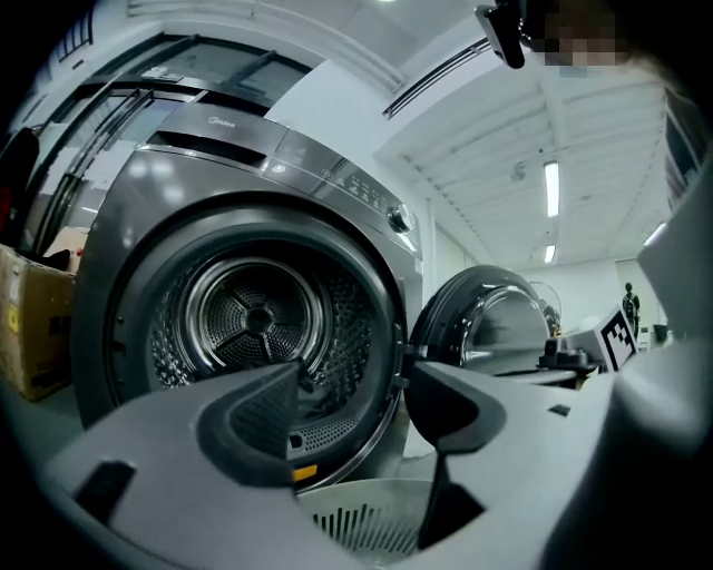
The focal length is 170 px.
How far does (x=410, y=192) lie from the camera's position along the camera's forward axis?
2.010m

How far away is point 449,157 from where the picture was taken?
66.70 inches

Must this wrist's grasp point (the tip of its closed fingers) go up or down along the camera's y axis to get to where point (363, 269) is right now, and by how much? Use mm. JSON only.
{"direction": "up", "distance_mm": 77}

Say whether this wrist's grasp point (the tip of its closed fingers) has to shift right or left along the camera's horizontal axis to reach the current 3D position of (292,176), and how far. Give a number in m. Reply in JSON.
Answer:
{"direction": "left", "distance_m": 0.096}

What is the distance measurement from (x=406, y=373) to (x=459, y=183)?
2842 mm

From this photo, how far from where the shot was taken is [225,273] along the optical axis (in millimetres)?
503

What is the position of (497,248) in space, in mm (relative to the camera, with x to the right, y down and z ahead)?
(3658, -902, 3563)

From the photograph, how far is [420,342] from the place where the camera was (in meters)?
0.293

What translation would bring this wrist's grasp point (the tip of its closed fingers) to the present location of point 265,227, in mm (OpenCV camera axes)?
(-125, -126, 86)

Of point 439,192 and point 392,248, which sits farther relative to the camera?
point 439,192

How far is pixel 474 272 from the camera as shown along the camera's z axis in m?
0.329

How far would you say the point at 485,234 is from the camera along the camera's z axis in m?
3.161

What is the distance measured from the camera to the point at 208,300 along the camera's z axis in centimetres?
46.3

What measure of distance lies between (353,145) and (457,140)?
1.232 m

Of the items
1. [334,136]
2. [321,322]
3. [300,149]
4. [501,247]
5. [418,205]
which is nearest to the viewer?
[300,149]

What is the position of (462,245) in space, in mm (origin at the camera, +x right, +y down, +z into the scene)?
(2371, -849, 3332)

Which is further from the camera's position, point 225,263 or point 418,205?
point 418,205

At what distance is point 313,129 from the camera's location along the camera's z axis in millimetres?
1202

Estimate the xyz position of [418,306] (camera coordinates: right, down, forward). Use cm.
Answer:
(14.0, 5.3, 36.4)

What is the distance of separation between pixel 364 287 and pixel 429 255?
2101mm

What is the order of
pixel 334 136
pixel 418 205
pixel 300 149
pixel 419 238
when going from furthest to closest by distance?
pixel 418 205, pixel 334 136, pixel 419 238, pixel 300 149

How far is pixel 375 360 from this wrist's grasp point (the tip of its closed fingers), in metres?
0.246

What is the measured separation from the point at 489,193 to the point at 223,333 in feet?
11.179

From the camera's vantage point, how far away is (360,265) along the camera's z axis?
11.14 inches

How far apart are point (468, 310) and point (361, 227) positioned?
254mm

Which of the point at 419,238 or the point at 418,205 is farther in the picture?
the point at 418,205

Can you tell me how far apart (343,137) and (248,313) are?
185.6cm
